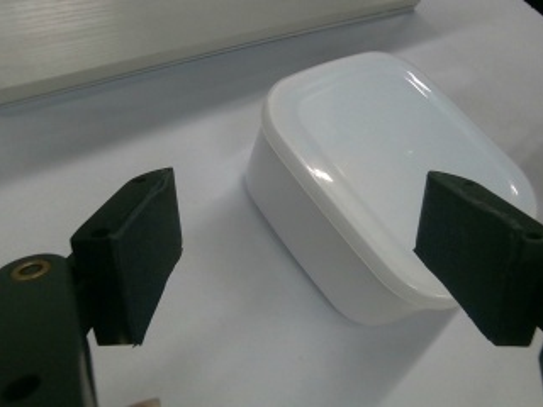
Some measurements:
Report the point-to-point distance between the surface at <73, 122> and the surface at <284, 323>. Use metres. 0.156
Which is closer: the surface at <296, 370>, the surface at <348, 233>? surface at <348, 233>
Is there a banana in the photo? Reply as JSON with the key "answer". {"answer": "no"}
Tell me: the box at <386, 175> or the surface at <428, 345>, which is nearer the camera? box at <386, 175>
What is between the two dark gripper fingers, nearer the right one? a lidded container
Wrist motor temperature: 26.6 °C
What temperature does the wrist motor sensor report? 26.6 °C
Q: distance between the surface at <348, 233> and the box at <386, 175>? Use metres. 0.036
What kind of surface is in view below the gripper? a plain white surface
